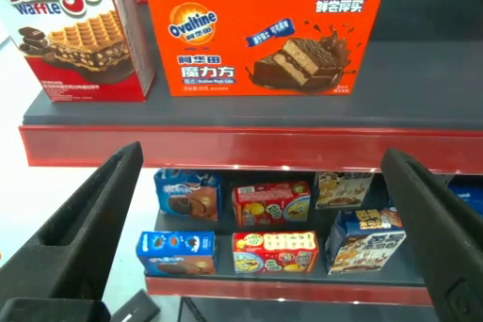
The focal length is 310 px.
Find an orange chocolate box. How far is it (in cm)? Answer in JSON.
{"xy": [247, 47], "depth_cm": 25.0}
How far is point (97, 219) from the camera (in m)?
0.090
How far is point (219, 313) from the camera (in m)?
0.880
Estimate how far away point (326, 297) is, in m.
0.585
